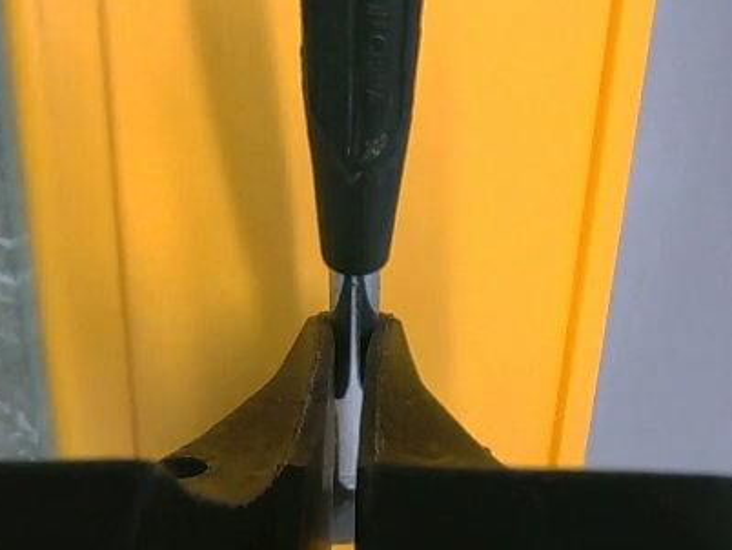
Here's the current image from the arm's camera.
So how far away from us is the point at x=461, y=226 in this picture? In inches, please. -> ~7.5 inches
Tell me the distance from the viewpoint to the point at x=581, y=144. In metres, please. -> ~0.201 metres
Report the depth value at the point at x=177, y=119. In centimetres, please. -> ~14.5 centimetres
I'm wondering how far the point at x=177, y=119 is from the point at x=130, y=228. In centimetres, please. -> ~2.5 centimetres
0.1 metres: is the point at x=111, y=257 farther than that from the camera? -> yes
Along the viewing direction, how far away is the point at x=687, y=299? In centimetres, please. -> ~41.5 centimetres
